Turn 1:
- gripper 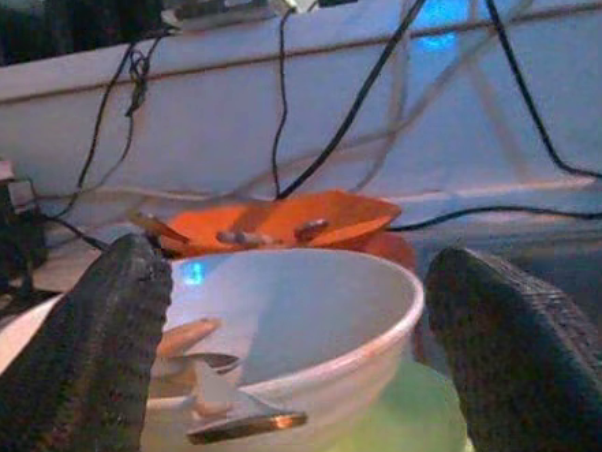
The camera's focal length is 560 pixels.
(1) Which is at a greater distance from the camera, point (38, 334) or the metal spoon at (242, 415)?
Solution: The metal spoon at (242, 415).
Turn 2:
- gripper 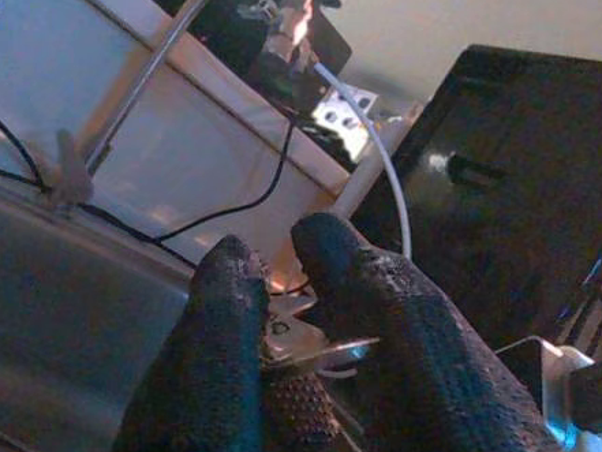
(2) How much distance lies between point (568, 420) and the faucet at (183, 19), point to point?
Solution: 480 mm.
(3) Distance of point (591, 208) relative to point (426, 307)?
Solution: 540 mm.
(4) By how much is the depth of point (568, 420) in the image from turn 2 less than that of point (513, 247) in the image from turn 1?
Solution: 293 mm.
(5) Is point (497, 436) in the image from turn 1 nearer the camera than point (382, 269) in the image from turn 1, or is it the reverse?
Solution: Point (497, 436) in the image from turn 1.
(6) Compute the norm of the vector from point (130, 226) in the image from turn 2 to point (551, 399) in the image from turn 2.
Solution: 532 mm.
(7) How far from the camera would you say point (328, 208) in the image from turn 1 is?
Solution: 481 mm.
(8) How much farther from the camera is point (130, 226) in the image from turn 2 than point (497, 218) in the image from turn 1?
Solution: 85 mm.
